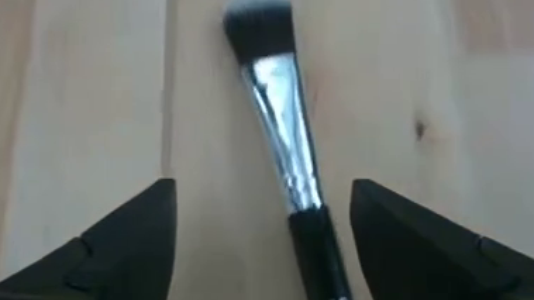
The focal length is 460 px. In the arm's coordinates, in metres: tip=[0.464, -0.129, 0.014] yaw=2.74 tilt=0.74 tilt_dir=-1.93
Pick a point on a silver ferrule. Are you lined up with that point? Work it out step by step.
Silver ferrule: pixel (282, 133)
Spot straight below the gripper: (264, 218)
Gap right in the picture: about 0.006 m
Gap up in the picture: about 0.023 m
Picture right, in the arm's axes = (cos(yaw), sin(yaw)) = (cos(2.74), sin(2.74)) = (-0.920, 0.391)
Picture up, in the arm's axes = (-sin(yaw), cos(yaw)) = (-0.391, -0.920)
Move = gap right * picture right + gap up * picture up = 0.006 * (-0.920, 0.391) + 0.023 * (-0.391, -0.920) = (-0.015, -0.019) m
Goal = tip + move = (0.464, -0.129) + (-0.015, -0.019) = (0.449, -0.148) m
Distance to move = sqrt((-0.015)^2 + (-0.019)^2) = 0.024 m
Lined up (within 0.02 m)? 0.024 >= 0.02, so no
